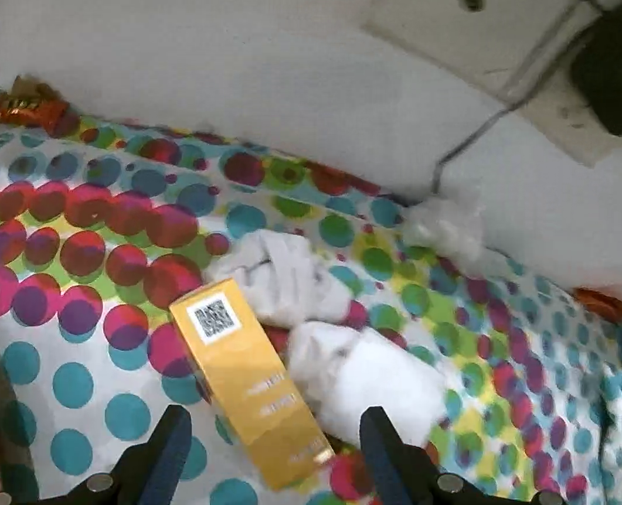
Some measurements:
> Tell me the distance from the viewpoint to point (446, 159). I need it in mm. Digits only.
225
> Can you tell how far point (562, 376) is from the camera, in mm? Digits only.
247
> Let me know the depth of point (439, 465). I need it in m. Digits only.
0.181
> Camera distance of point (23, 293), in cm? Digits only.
15.6
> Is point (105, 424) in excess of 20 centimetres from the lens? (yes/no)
No
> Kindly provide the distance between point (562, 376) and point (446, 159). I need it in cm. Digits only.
21.1
